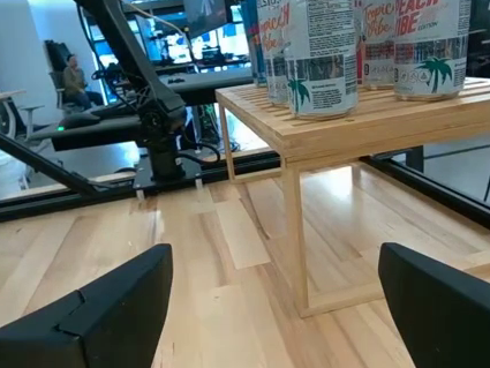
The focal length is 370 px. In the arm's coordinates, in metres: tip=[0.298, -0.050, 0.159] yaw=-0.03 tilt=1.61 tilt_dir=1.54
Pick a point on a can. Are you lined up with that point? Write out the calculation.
Can: at (434, 4)
Going straight down, the gripper lands: below the picture
Error right in the picture ≈ 0.146 m
Error up in the picture ≈ 0.218 m
Picture right, in the arm's axes = (cos(yaw), sin(yaw)) = (cos(-0.03), sin(-0.03)) = (1.000, -0.030)
Picture up, in the arm's axes = (-sin(yaw), cos(yaw)) = (0.030, 1.000)
Move = error right · picture right + error up · picture up = 0.146 · (1.000, -0.030) + 0.218 · (0.030, 1.000) = (0.153, 0.214) m
New position = tip + move = (0.298, -0.050) + (0.153, 0.214) = (0.451, 0.164) m
Distance to move = √(0.153² + 0.214²) = 0.263 m
Lined up (within 0.02 m)? 0.263 ≥ 0.02, so no
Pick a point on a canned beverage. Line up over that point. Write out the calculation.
Canned beverage: at (384, 17)
Going straight down, the gripper lands: below the picture
Error right in the picture ≈ 0.139 m
Error up in the picture ≈ 0.309 m
Picture right, in the arm's axes = (cos(yaw), sin(yaw)) = (cos(-0.03), sin(-0.03)) = (1.000, -0.030)
Picture up, in the arm's axes = (-sin(yaw), cos(yaw)) = (0.030, 1.000)
Move = error right · picture right + error up · picture up = 0.139 · (1.000, -0.030) + 0.309 · (0.030, 1.000) = (0.148, 0.305) m
New position = tip + move = (0.298, -0.050) + (0.148, 0.305) = (0.446, 0.255) m
Distance to move = √(0.148² + 0.305²) = 0.339 m
Lined up before moving (within 0.02 m)? 0.339 ≥ 0.02, so no
